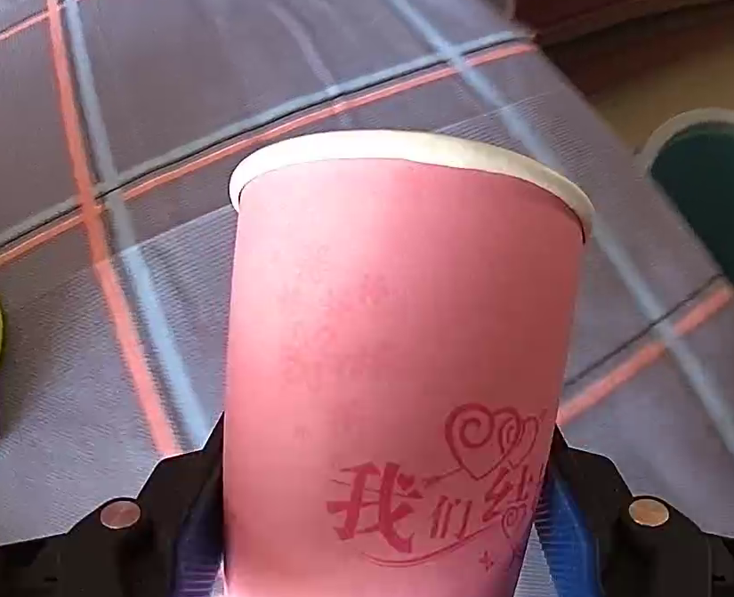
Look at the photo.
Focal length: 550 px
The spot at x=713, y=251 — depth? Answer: 41.8 centimetres
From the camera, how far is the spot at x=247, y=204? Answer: 9.1 centimetres
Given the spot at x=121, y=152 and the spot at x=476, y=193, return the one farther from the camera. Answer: the spot at x=121, y=152
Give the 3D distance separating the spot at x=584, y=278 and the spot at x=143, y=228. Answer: 16.7 centimetres
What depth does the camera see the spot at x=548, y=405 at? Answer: 8.9 centimetres
